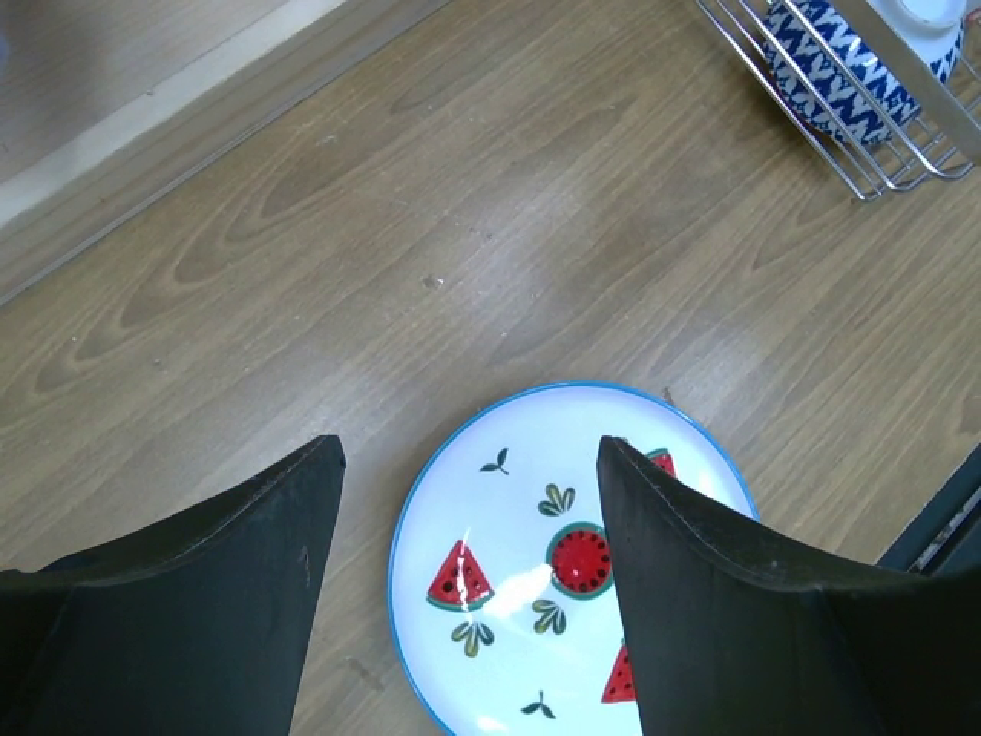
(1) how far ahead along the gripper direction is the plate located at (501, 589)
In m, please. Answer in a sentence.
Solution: Counting only the direction the gripper points, the plate located at (501, 589) is ahead of the jaw tips by 0.035 m.
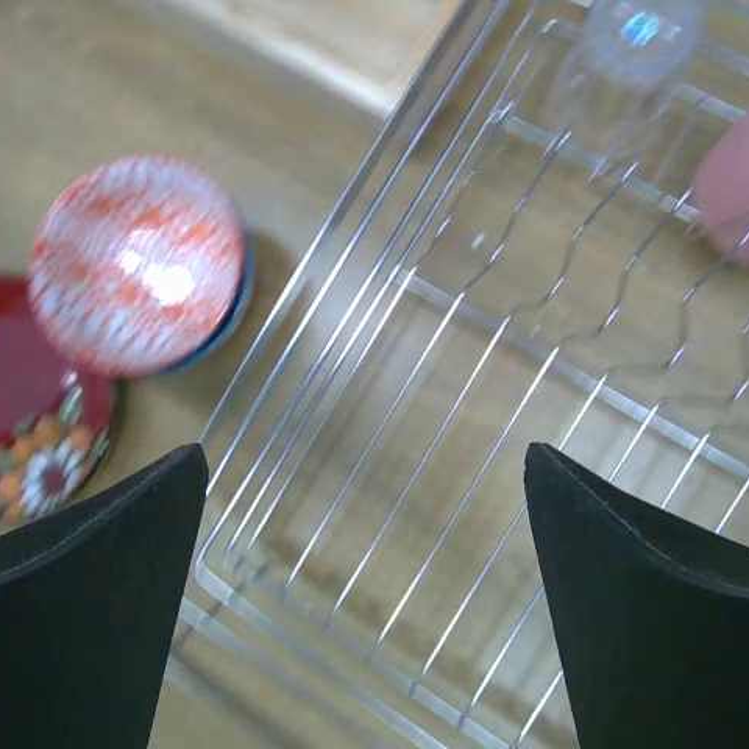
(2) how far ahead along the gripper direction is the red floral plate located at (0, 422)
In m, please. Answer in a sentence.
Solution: Counting only the direction the gripper points, the red floral plate located at (0, 422) is ahead of the jaw tips by 0.153 m.
